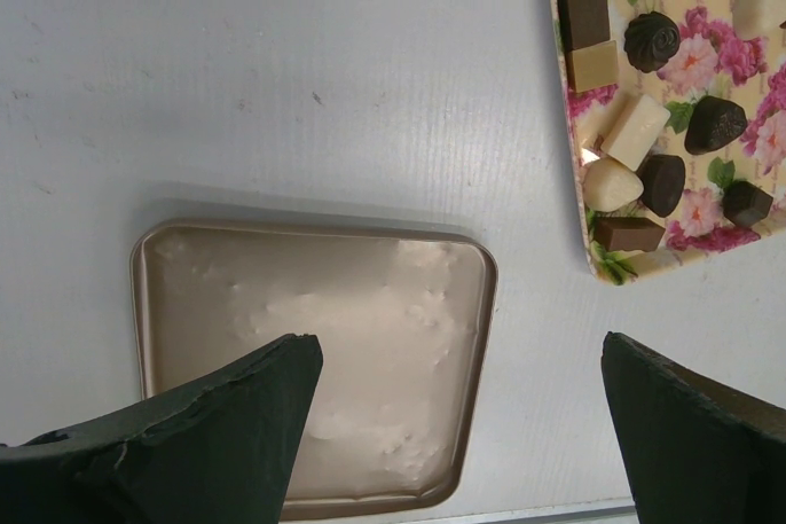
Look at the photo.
Suppose the dark chocolate near (662, 171) gets bumped leftward in the photo. Does that move it toward the centre?
Answer: yes
If I draw an arrow from the dark chocolate near (662, 171) to the gripper, does it point left or right?
Answer: left
